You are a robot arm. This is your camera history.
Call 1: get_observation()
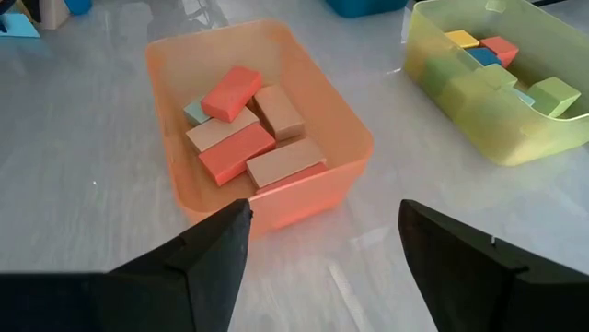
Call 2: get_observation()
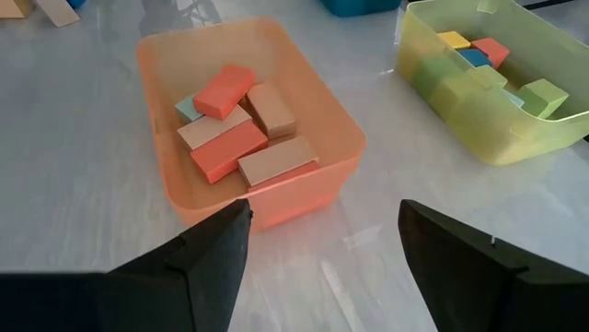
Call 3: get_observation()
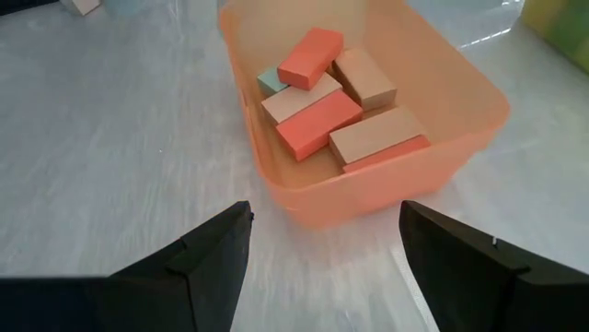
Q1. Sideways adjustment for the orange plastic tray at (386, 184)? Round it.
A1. right: 4 centimeters

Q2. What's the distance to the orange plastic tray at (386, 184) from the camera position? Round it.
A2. about 16 centimeters

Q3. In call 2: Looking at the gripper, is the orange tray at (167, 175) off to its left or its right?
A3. left

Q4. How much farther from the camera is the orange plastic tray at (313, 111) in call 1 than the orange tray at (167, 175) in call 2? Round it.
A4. 9 centimeters

